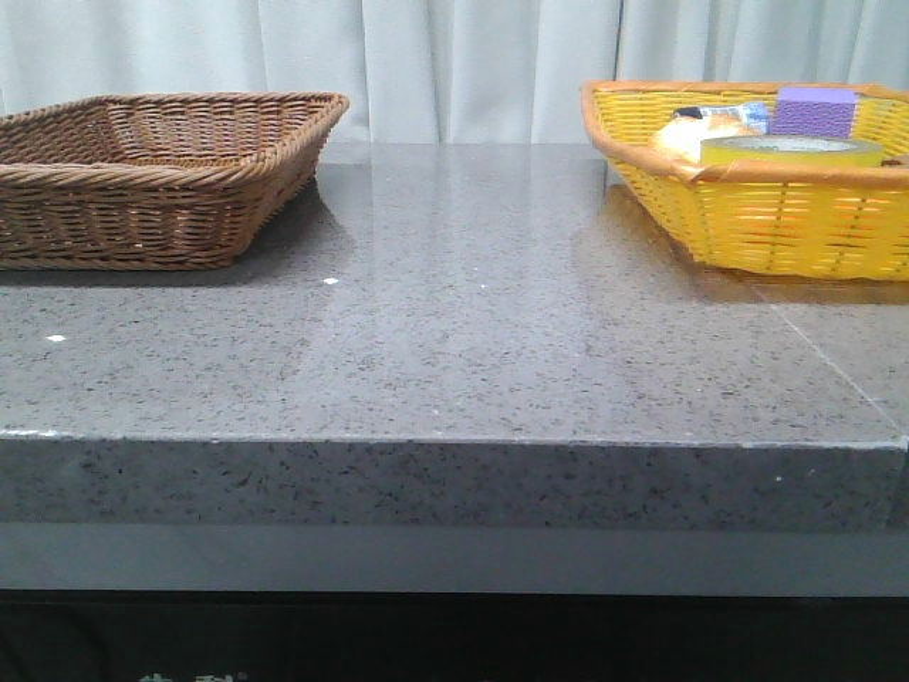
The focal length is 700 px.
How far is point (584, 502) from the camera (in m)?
0.260
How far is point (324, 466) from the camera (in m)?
0.255
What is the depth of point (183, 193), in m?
0.361
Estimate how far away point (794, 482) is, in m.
0.253
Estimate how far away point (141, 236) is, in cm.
38.8
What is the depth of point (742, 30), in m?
0.780
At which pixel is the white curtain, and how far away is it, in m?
(406, 71), 0.800 m
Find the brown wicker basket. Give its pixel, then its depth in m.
(104, 181), 0.352 m
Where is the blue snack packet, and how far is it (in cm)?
(752, 115), 63.5 cm
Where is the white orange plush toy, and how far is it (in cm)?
(681, 137), 58.3 cm
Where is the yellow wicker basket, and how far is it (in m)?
(835, 219), 0.344 m
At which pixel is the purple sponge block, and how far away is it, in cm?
(794, 111), 59.2 cm
